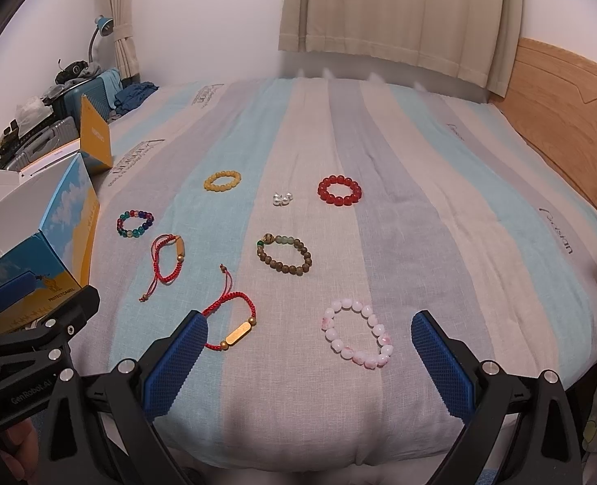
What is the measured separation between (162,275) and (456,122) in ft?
3.60

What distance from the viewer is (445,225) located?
13.51 inches

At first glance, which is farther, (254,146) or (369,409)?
(254,146)

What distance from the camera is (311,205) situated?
37.0cm

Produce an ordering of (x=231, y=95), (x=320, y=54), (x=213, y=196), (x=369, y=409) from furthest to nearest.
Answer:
(x=320, y=54) > (x=231, y=95) > (x=213, y=196) > (x=369, y=409)

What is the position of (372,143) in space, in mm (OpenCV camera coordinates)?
(179, -242, 561)

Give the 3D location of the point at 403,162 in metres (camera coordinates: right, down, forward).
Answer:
(0.226, -0.174, 0.492)

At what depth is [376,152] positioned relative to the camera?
1.710 ft

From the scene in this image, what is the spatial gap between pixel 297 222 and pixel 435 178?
32.0 cm

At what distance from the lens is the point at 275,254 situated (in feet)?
0.98

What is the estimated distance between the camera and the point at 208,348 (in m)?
0.22

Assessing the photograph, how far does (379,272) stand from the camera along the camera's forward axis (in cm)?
28.3

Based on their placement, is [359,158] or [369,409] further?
[359,158]

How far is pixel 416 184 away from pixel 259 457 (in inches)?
18.56

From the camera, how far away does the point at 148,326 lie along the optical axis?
0.745 feet

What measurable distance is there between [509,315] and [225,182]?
1.585 feet

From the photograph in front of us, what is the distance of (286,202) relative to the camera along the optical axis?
1.204ft

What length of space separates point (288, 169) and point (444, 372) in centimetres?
42.5

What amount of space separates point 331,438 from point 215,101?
1.07 metres

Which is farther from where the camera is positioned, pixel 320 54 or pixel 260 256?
pixel 320 54

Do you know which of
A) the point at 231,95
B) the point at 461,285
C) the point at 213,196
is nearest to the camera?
the point at 461,285

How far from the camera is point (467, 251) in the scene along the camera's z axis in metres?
0.30

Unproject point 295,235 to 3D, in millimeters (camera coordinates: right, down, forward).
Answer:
(-4, -8, 323)
